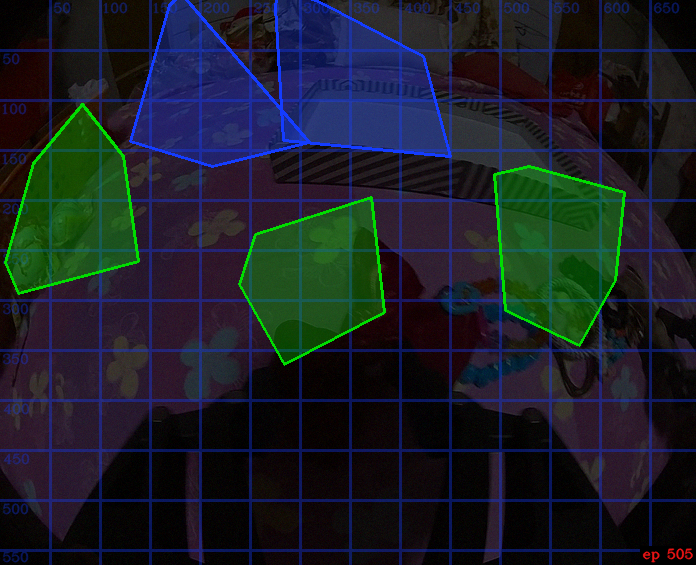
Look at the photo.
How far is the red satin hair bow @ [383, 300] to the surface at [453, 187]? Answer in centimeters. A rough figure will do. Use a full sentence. The vector from the red satin hair bow @ [383, 300] to the surface at [453, 187] has a length of 13 centimeters.
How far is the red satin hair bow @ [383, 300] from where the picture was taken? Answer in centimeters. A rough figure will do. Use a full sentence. The z-distance from the camera to the red satin hair bow @ [383, 300] is 12 centimeters.
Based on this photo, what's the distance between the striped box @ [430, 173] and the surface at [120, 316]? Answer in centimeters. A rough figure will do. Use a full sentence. The striped box @ [430, 173] and the surface at [120, 316] sit about 24 centimeters from each other.
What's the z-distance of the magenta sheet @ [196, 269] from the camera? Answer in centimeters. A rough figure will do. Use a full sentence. Measured from the camera, the magenta sheet @ [196, 269] is 15 centimeters away.
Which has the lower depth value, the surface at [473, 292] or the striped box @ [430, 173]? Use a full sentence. The surface at [473, 292] and the striped box @ [430, 173] differ in depth, and the closer of them is the surface at [473, 292].
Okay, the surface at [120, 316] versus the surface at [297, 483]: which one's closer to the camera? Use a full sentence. From the camera's viewpoint, the closer of the surface at [120, 316] and the surface at [297, 483] is the surface at [297, 483].
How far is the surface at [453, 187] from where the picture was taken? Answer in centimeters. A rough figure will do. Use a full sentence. The range from the camera to the surface at [453, 187] is 19 centimeters.
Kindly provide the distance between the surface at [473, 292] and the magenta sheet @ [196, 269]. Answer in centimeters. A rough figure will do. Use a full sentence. The 3D distance between the surface at [473, 292] and the magenta sheet @ [196, 269] comes to 16 centimeters.
